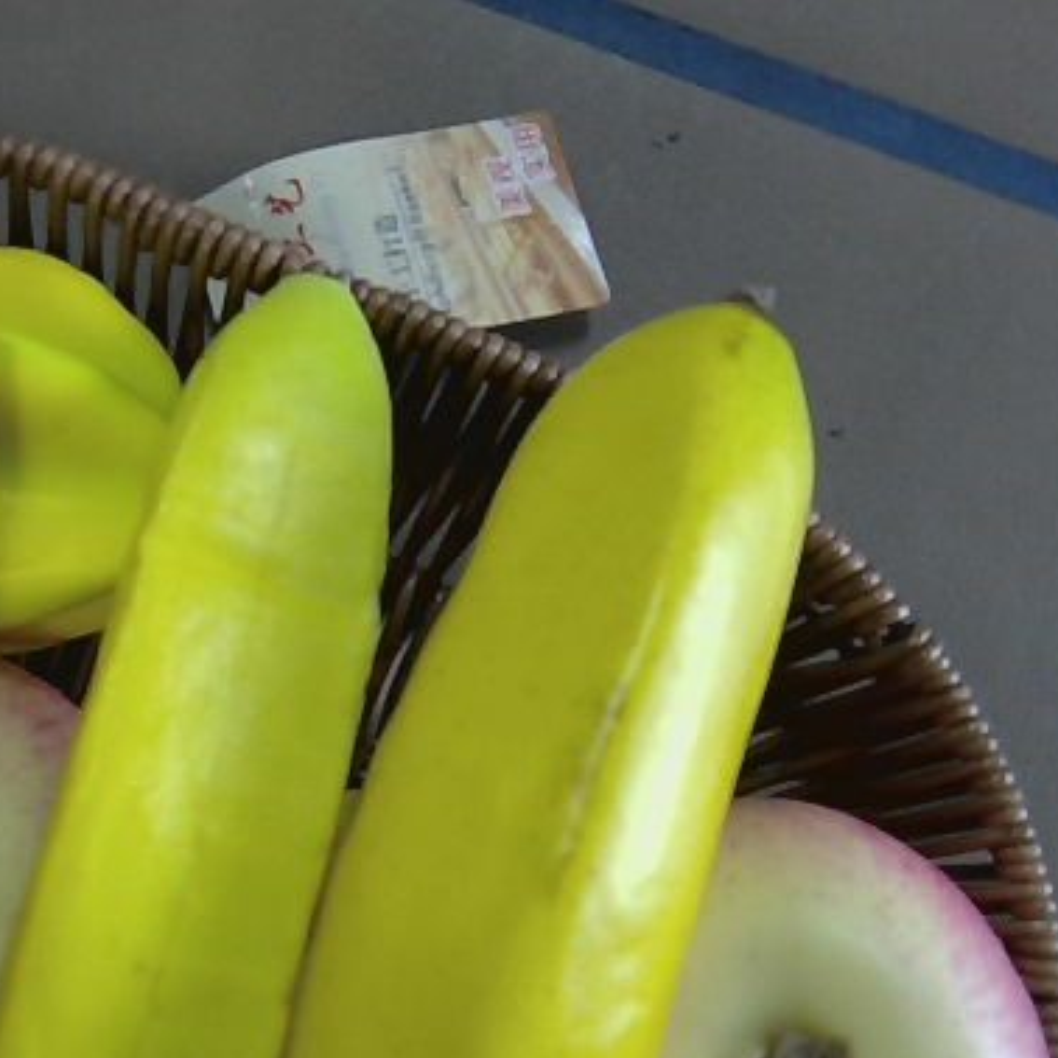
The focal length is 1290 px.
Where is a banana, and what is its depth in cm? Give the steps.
Location: (510, 899)
Edge pixels: (363, 787), (705, 869)
Span in the image = sqrt((705 - 363)^2 + (869 - 787)^2) = 352 px
Real span ≈ 4.0 cm
Depth = focal length * real span / span in the image = 1290 * 4.0 / 352 = 14.7 cm
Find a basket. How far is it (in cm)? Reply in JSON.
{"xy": [871, 726], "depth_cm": 20.8}
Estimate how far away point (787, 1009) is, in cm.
16.0
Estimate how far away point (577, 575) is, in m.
0.15
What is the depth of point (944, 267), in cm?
24.7
